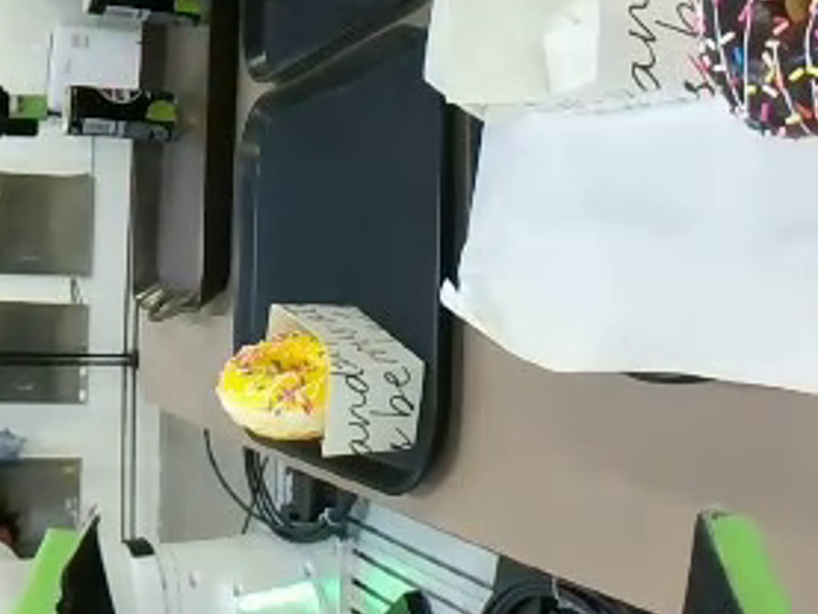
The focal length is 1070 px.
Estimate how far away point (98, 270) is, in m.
4.326
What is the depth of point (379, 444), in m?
0.562
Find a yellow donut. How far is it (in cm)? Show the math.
Location: (270, 388)
Endpoints: (273, 337), (273, 438)
Apparent size = 438 − 337 = 101 px
Physical size ≈ 5.7 cm
Depth = focal length × physical size / apparent size = 1070 × 5.7 / 101 = 60.4 cm
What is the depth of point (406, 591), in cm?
90.3
